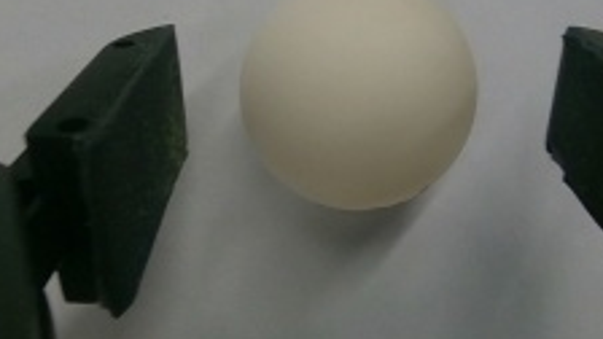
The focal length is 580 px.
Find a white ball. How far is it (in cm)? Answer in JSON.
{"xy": [362, 73], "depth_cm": 8.4}
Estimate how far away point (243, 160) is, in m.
0.11
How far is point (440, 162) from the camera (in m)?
0.09
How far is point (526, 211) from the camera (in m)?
0.12
